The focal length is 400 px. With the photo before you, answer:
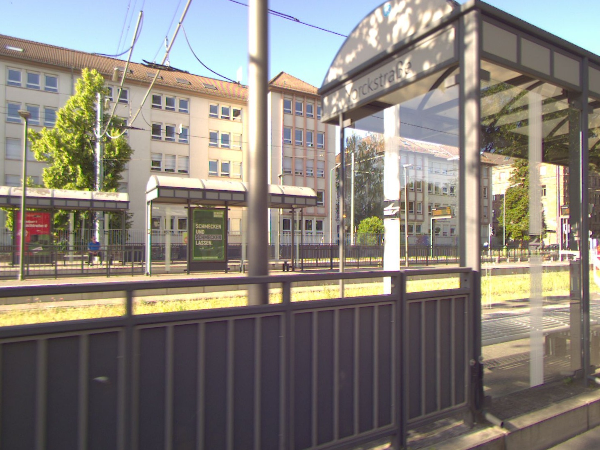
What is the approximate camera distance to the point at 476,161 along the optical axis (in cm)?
253

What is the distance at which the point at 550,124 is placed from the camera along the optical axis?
6.12m

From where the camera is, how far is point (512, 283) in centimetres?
1273

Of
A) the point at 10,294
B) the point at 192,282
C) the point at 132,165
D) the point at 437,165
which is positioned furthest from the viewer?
the point at 437,165

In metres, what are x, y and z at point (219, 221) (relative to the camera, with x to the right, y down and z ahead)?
(-2.90, -0.11, 14.47)

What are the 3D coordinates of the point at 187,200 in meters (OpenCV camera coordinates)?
(-3.87, -0.82, 13.81)

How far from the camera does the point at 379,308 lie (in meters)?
8.29

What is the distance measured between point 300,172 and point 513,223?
35.5m

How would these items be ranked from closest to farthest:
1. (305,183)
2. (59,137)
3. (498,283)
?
(498,283)
(59,137)
(305,183)

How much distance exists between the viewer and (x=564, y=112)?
339 cm

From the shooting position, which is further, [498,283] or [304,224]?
[304,224]

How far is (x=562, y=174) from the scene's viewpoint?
10.9 ft

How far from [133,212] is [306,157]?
19593 millimetres

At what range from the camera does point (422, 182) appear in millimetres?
62237

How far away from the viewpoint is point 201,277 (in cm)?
1134

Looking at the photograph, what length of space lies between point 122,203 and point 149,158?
28.4m

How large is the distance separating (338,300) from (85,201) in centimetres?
1182

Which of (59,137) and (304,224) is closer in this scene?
(59,137)

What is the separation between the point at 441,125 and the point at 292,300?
5954 mm

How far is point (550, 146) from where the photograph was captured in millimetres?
6462

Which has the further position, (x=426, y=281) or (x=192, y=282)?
(x=426, y=281)

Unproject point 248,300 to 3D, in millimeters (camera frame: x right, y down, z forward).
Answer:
(-1235, 1723, 9517)

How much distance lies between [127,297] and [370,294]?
19.7 feet
